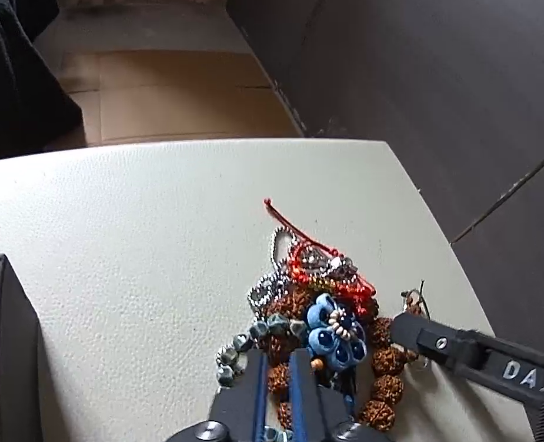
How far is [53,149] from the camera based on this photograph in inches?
27.89

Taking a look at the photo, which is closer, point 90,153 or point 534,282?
point 90,153

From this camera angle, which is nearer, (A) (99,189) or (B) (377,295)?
(A) (99,189)

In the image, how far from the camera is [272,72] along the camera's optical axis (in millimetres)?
1141

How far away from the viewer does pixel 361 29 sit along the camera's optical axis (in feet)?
2.505

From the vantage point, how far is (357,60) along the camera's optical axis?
2.611ft

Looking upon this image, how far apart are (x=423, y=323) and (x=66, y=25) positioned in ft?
4.765

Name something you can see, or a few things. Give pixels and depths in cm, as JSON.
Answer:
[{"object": "dark wall", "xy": [507, 33], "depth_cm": 45.7}, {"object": "white table", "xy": [131, 233], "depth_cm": 18.6}]

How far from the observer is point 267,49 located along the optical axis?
3.786 ft

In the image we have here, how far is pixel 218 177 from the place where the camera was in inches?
9.05

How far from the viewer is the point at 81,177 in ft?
0.641

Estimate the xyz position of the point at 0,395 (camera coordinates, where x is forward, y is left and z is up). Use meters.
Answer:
(0.076, 0.082, -0.048)

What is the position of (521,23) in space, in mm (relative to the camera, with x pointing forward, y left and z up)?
(428, -406, 346)

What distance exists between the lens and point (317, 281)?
184 millimetres

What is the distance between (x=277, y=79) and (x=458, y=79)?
2.202 ft

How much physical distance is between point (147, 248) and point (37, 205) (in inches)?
2.83

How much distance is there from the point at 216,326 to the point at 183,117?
0.835 metres

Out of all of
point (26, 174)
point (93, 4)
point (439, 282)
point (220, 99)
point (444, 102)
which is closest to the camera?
point (26, 174)
